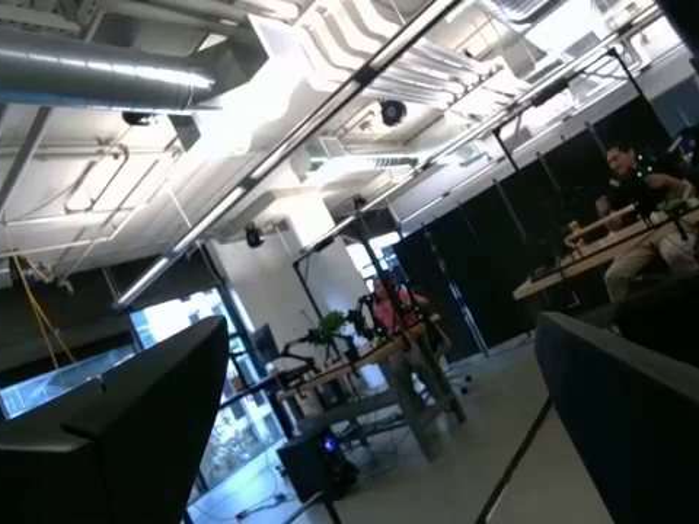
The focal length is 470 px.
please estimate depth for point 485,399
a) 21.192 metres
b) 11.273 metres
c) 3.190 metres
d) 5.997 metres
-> c) 3.190 metres
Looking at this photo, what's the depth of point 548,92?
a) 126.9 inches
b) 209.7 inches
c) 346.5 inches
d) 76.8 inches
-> a) 126.9 inches
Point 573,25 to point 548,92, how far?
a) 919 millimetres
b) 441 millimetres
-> b) 441 millimetres
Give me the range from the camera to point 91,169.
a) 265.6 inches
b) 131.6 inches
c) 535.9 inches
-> b) 131.6 inches
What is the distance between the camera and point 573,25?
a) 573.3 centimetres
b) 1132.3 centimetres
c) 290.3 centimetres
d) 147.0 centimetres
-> c) 290.3 centimetres
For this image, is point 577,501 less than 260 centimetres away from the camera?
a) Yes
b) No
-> a) Yes
